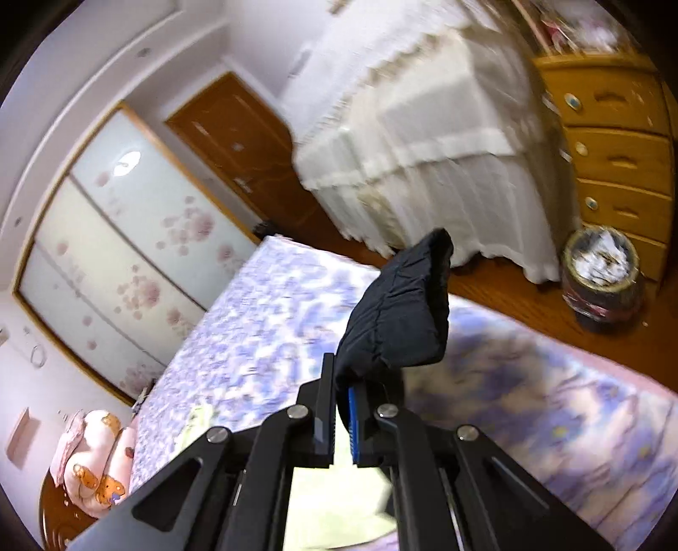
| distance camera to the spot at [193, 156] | 204.4 cm |
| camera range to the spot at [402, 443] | 6.3 cm |
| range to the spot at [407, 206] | 97.6 cm |
